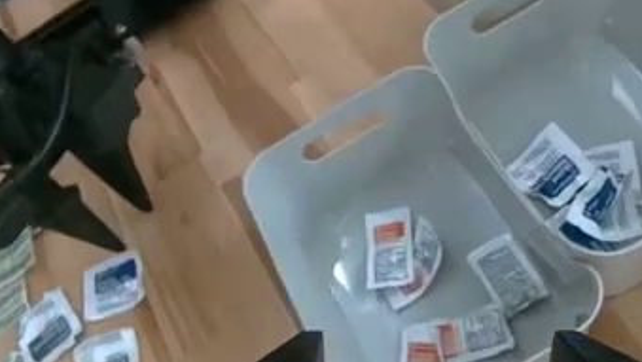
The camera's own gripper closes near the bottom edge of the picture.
The approach-axis offset between the TCP and the small white packet at column 105, row 353 is 28.7 centimetres.
The lateral and vertical move bringing the gripper in line with the small white packet at column 105, row 353 is 21.4 centimetres to the left and 17.0 centimetres down.
